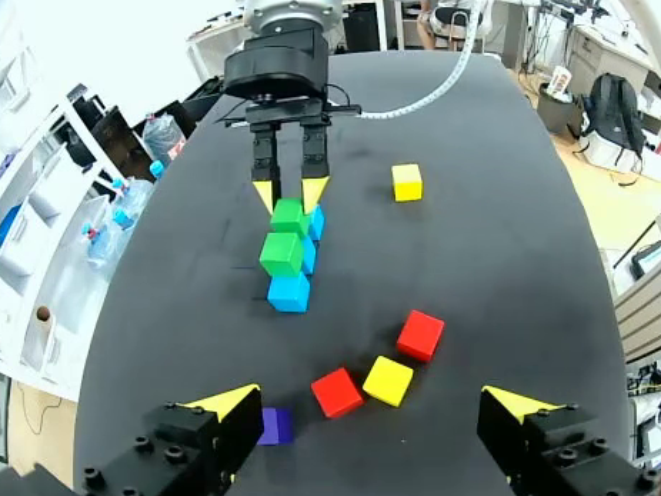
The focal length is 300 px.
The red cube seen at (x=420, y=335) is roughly 3.0 centimeters across.
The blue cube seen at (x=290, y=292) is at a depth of 26.5 centimeters.
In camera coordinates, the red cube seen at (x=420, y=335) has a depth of 23.6 centimeters.
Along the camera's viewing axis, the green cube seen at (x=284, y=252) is 25.2 centimeters out.
